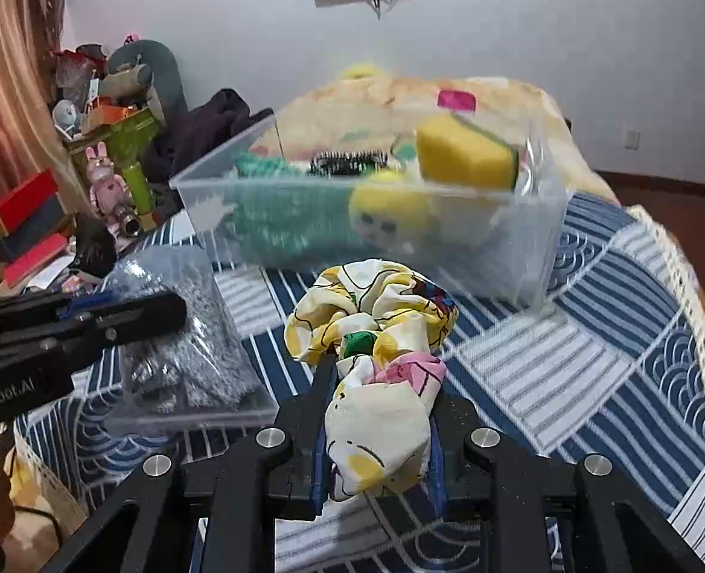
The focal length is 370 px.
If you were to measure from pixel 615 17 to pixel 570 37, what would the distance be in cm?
25.7

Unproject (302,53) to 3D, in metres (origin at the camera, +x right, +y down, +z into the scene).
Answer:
(-0.229, -1.006, 1.384)

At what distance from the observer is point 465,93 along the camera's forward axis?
28.24 inches

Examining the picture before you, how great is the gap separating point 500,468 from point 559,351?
138 millimetres

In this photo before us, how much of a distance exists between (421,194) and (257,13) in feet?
5.401

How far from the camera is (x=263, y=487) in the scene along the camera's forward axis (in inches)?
2.50

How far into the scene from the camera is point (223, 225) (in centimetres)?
24.8

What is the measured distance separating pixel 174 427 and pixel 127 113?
5.765 feet

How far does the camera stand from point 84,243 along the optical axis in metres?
0.664

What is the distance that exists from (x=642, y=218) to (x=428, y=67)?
1.371m

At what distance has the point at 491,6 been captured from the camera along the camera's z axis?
43.10 inches

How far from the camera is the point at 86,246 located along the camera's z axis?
657 millimetres

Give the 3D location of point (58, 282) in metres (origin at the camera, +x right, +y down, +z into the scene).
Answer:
(-0.684, -0.005, 0.669)

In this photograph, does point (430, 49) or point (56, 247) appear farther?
point (430, 49)

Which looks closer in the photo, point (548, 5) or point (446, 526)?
point (446, 526)

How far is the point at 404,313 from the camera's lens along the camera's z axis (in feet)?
0.360

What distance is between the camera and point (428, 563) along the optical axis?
0.108 metres

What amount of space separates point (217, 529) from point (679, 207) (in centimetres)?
207.5

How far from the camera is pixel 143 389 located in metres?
0.139

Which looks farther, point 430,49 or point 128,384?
point 430,49

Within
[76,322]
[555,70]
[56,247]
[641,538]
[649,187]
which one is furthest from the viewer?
[649,187]

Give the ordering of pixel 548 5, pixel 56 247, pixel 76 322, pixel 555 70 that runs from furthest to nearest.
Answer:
pixel 555 70
pixel 548 5
pixel 56 247
pixel 76 322

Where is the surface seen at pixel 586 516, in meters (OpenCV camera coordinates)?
(0.043, 0.044, 0.050)
